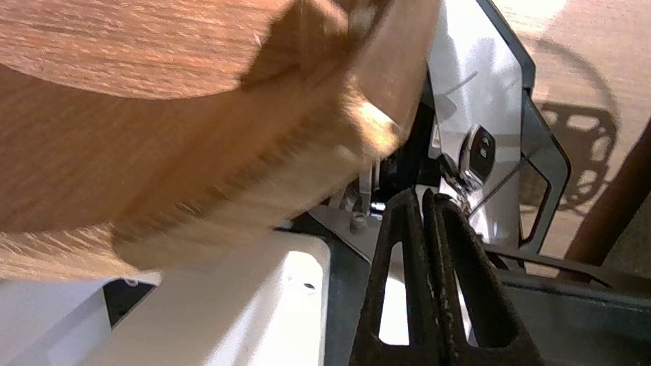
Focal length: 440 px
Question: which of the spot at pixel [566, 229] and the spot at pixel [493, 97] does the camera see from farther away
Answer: spot at pixel [566, 229]

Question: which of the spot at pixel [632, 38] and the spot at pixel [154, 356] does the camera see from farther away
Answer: spot at pixel [632, 38]

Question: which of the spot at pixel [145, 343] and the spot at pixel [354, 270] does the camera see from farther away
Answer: spot at pixel [354, 270]

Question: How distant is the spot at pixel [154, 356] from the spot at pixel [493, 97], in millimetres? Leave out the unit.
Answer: 353

